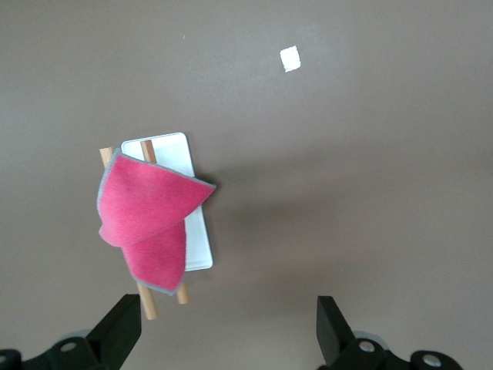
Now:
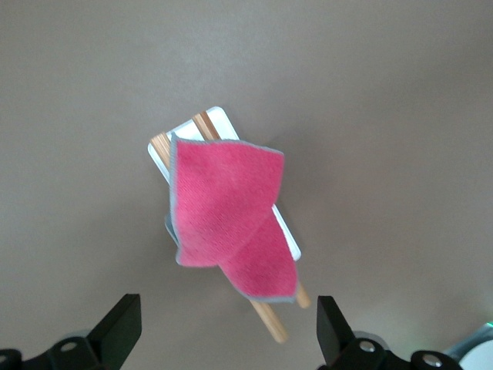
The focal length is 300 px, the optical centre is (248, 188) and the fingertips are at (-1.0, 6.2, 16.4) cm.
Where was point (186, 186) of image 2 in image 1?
[111, 188]
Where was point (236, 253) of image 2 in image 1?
[132, 245]
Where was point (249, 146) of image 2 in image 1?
[176, 174]
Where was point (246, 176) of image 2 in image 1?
[161, 195]
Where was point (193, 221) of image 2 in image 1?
[108, 212]
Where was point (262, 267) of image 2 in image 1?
[151, 261]
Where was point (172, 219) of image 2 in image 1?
[97, 205]
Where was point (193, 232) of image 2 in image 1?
[107, 219]
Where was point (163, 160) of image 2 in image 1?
[104, 165]
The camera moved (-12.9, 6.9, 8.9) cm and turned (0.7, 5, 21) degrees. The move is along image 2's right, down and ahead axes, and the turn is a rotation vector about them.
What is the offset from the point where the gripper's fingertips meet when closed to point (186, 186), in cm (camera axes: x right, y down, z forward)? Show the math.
In image 1: (111, 188)
Lens distortion: small
Corrected for the turn = (111, 188) rotated by (-0.7, -5, -21) degrees = (89, 248)
Disparity in x = 89 - 186 = -97 px
Pixels from centre = 89 - 248 = -159 px
Depth = (focal length * move right - pixels from centre * move ahead) / disparity = (300 * (-12.9) - (-159) * 8.9) / (-97) = (-3870 - (-1415.1)) / (-97) = -2454.9 / (-97) = 25.3 cm
Right of the camera = (x - centre x) * depth / focal length = (186 - 248) * 25.3 / 300 = -5.2 cm
Down from the camera = (y - centre y) * depth / focal length = (186 - 188) * 25.3 / 300 = -0.2 cm
Offset = (right, down, depth) - fingertips = (-5.2, -0.2, 25.3) - (-1.0, 6.2, 16.4) = (-4.2, -6.4, 8.9) cm
Is that point where the fingertips would close? no
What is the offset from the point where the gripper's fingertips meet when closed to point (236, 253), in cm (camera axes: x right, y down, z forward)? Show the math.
In image 1: (132, 245)
Lens distortion: small
Corrected for the turn = (132, 245) rotated by (-0.7, -5, -21) degrees = (131, 295)
Disparity in x = 131 - 236 = -105 px
Pixels from centre = 131 - 248 = -117 px
Depth = (focal length * move right - pixels from centre * move ahead) / disparity = (300 * (-12.9) - (-117) * 8.9) / (-105) = (-3870 - (-1041.3)) / (-105) = -2828.7 / (-105) = 26.9 cm
Right of the camera = (x - centre x) * depth / focal length = (236 - 248) * 26.9 / 300 = -1.1 cm
Down from the camera = (y - centre y) * depth / focal length = (253 - 188) * 26.9 / 300 = 5.8 cm
Offset = (right, down, depth) - fingertips = (-1.1, 5.8, 26.9) - (-1.0, 6.2, 16.4) = (-0.1, -0.4, 10.5) cm
Is that point where the fingertips would close? no
